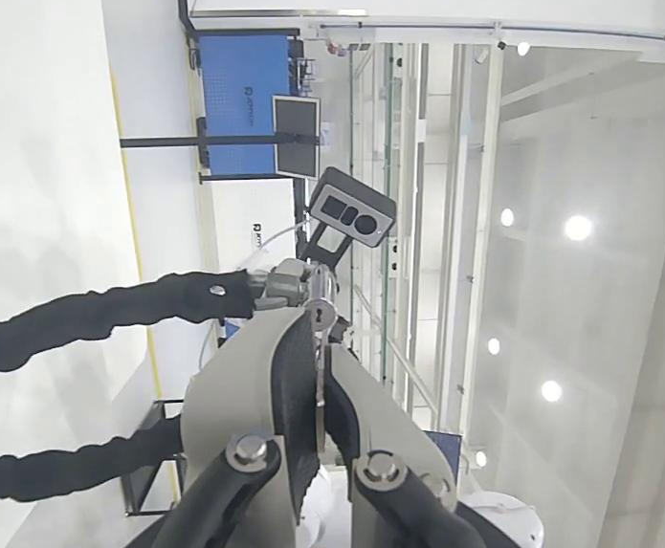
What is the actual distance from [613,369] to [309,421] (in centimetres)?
524.5

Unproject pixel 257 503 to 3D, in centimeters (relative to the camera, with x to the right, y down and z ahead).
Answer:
(-1.5, 4.5, 8.4)

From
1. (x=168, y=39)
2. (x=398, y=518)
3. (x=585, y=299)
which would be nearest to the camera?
(x=398, y=518)

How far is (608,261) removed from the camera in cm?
453.2

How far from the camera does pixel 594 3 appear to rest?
3.689 meters

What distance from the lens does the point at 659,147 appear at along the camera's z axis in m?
4.192

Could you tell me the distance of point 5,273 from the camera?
1.188 ft

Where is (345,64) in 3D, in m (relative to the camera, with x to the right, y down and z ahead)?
(0.146, -2.307, 5.417)

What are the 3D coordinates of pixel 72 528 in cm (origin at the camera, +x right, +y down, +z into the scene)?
(-104.0, 99.9, 162.7)

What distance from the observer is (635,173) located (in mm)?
4354

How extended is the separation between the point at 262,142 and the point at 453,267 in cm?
357.6

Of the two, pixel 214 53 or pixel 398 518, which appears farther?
pixel 214 53

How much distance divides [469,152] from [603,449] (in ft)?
11.398

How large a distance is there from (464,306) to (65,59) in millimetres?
5487

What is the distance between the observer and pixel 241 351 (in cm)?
11.2

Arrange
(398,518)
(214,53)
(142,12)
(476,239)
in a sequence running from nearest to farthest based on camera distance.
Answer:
(398,518)
(142,12)
(214,53)
(476,239)

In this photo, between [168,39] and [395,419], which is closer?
[395,419]

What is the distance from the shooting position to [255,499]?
8.3 centimetres

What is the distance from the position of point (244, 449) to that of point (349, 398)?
0.029 meters

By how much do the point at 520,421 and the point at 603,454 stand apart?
3.315 feet

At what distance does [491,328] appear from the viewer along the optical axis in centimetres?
565.8

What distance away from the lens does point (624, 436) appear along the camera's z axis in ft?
14.332

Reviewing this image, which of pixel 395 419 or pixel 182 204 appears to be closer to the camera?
pixel 395 419
